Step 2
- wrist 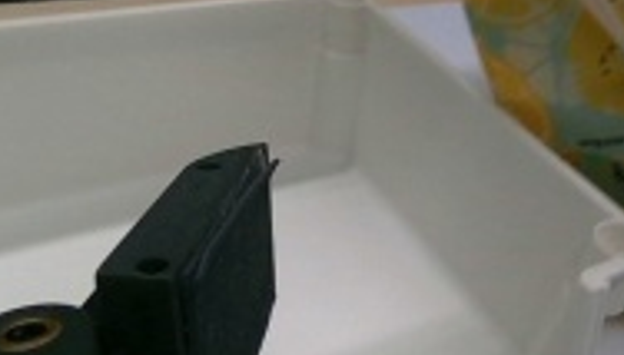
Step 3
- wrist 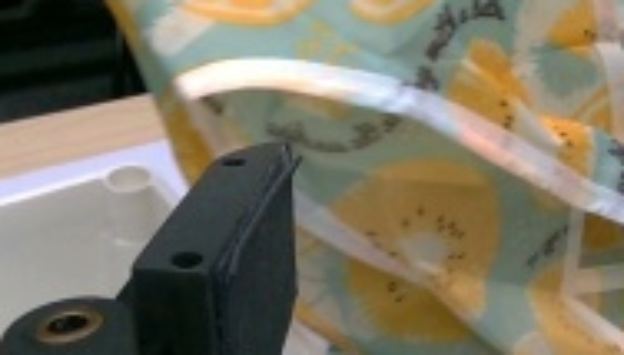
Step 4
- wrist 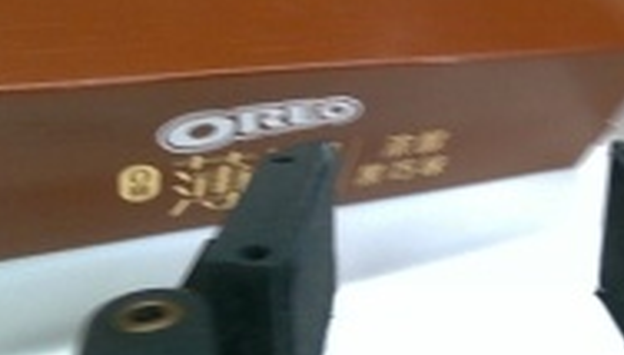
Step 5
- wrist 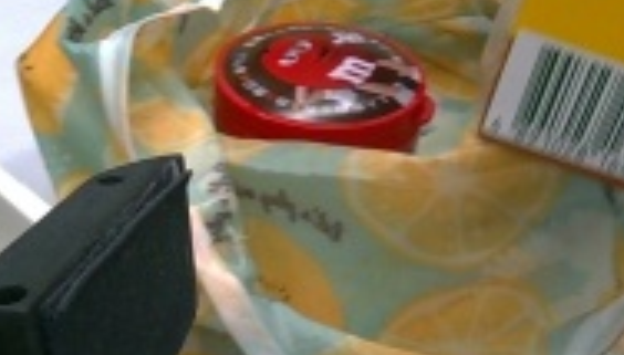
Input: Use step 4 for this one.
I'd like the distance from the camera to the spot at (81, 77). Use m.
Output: That's 0.129 m.
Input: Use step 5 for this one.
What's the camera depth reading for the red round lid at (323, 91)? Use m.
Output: The depth is 0.208 m.
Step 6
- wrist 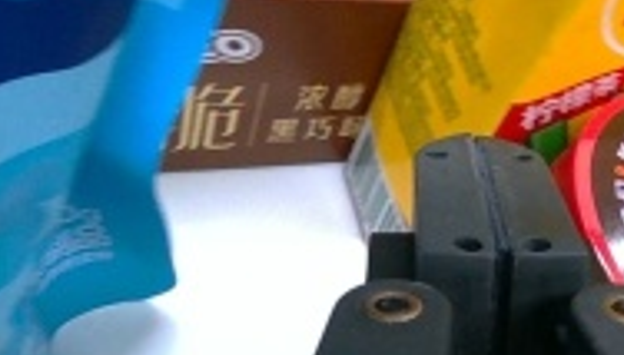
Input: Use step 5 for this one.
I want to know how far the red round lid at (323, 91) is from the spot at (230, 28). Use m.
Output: About 0.056 m, straight-line.
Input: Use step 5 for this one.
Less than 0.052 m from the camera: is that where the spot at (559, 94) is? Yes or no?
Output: no
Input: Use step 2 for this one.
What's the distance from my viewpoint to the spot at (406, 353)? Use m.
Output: 0.266 m, roughly.
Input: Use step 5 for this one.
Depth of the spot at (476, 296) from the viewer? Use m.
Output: It's roughly 0.180 m from the lens.
